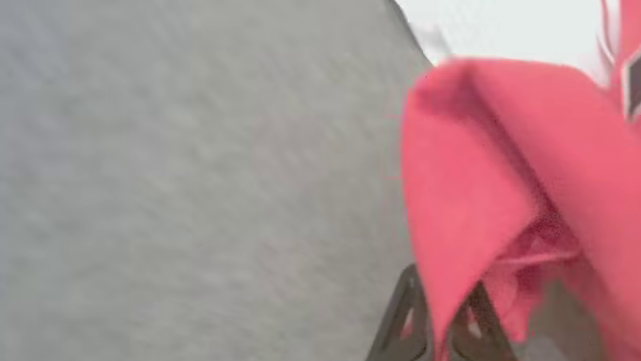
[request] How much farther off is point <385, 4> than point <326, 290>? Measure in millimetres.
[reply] 33 millimetres.
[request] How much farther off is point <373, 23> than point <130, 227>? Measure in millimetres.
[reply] 32 millimetres.
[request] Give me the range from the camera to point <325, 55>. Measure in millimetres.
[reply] 173 millimetres.
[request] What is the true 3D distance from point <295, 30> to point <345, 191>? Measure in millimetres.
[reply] 59 millimetres.
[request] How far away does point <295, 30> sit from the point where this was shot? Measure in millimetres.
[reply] 175 millimetres.
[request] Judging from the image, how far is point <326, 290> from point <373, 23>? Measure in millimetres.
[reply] 98 millimetres.
